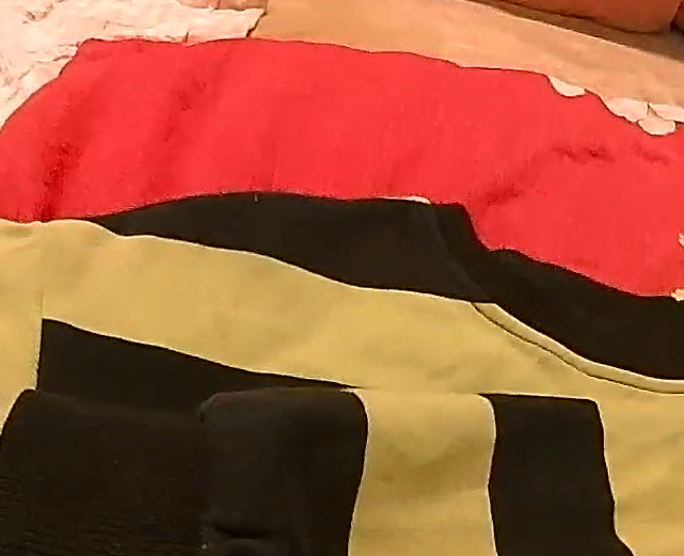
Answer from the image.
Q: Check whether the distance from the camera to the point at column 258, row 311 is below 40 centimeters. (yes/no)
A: yes
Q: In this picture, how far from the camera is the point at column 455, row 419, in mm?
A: about 166 millimeters
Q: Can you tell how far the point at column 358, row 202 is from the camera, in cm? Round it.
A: about 24 centimeters
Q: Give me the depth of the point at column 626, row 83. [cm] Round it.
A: about 50 centimeters
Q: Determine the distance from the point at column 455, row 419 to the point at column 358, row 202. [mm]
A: about 104 millimeters
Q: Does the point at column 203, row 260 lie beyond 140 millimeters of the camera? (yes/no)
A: yes
